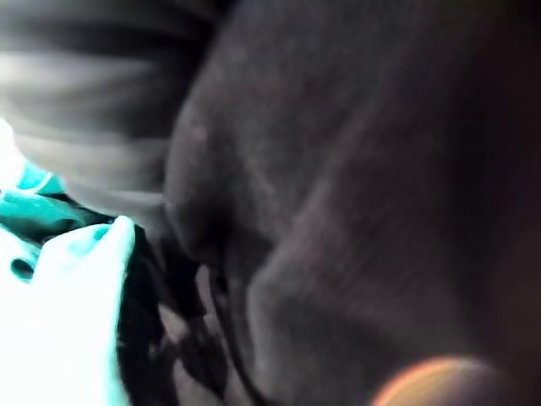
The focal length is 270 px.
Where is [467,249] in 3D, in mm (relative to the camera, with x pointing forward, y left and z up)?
(71, -56, -9)

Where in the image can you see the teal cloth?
(59, 238)

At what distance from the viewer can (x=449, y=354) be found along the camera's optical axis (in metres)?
0.070

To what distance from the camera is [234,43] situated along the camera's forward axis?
7.0 centimetres

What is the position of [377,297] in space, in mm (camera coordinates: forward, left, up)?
(71, -32, -22)

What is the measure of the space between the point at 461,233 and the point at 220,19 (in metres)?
0.087

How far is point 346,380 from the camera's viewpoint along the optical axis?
82 millimetres

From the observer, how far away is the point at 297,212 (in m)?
0.071

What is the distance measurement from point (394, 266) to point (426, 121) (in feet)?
0.124

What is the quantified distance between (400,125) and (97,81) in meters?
0.092

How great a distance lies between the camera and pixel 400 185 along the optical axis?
0.243 ft

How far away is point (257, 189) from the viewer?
70 millimetres

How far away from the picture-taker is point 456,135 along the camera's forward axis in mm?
71

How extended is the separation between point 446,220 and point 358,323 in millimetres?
36

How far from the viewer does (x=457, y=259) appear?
69mm
